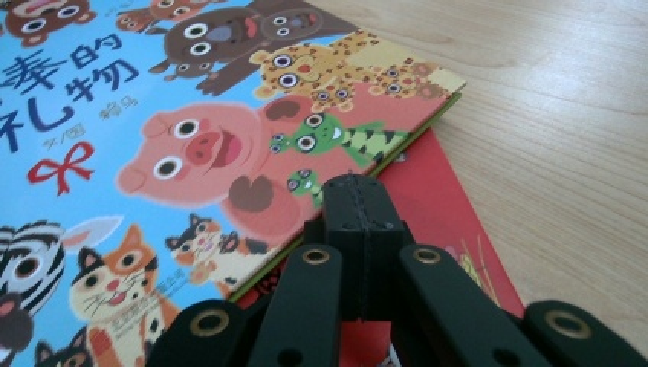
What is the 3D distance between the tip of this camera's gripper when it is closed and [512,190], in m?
0.07

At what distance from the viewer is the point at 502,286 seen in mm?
96

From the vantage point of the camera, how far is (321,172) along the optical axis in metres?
0.11

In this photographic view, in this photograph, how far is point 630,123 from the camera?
0.14 meters

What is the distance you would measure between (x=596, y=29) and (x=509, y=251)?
0.477ft

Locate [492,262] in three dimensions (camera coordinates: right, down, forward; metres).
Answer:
(0.054, 0.025, 0.105)

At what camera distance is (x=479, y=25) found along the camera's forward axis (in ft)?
0.61

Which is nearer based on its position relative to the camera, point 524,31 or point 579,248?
point 579,248

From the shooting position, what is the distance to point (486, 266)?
0.340ft

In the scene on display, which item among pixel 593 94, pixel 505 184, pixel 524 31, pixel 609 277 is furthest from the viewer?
pixel 524 31

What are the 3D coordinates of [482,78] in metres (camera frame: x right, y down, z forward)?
(0.079, -0.052, 0.164)

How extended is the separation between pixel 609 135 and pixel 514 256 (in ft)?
0.25

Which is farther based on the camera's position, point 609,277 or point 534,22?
point 534,22

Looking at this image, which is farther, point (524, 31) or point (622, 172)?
point (524, 31)

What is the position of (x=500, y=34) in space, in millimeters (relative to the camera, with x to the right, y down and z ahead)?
(97, -81, 180)

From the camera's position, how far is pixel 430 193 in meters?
0.12

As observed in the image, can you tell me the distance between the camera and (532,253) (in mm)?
118

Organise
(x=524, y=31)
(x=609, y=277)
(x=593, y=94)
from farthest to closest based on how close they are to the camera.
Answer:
(x=524, y=31)
(x=593, y=94)
(x=609, y=277)

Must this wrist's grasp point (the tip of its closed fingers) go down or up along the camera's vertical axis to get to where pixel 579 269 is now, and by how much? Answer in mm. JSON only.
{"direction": "down", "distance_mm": 23}

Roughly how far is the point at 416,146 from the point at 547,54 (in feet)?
0.34

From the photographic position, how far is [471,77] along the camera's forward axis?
165 millimetres

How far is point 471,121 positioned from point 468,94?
0.056 ft

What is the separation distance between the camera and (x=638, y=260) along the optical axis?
4.50 inches

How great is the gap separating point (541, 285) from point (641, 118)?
0.316 ft

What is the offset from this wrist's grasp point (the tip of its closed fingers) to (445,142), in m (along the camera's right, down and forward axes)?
(0.045, -0.024, 0.033)

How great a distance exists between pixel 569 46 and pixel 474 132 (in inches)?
3.23
